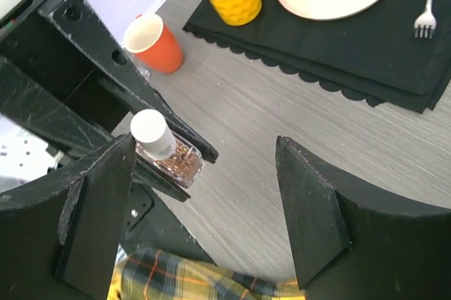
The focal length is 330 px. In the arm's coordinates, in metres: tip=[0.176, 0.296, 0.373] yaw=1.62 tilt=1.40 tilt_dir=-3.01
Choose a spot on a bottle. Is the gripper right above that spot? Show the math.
Bottle: pixel (162, 147)
Spot straight below the gripper: (316, 238)
Error right in the picture ~ -0.019 m
Error up in the picture ~ 0.000 m
Picture right, in the arm's axes = (cos(yaw), sin(yaw)) = (cos(1.62), sin(1.62)) = (-0.049, 0.999)
Picture up, in the arm's axes = (-sin(yaw), cos(yaw)) = (-0.999, -0.049)
Move = error right * picture right + error up * picture up = -0.019 * (-0.049, 0.999) + 0.000 * (-0.999, -0.049) = (0.001, -0.019) m
Target = tip + move = (0.176, 0.296) + (0.001, -0.019) = (0.177, 0.277) m
Distance to move = sqrt(0.001**2 + (-0.019)**2) = 0.019 m
Lined up (within 0.02 m)? 0.019 < 0.02, so yes
